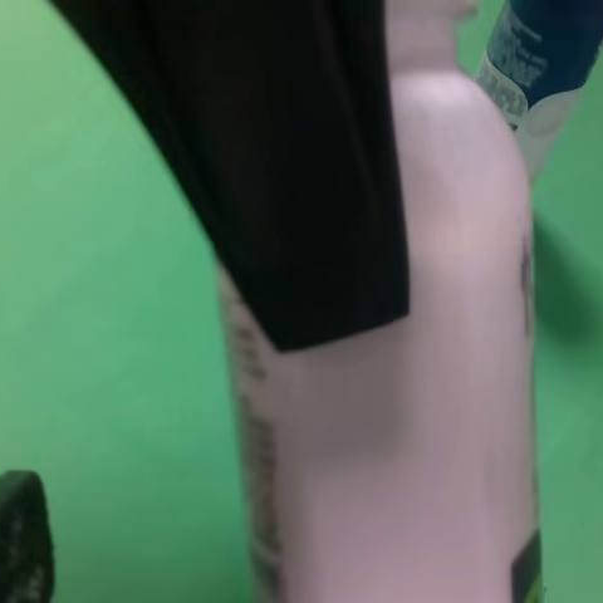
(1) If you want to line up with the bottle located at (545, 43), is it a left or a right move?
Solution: Right.
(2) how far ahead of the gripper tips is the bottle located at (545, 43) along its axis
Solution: Roughly 20.8 cm.
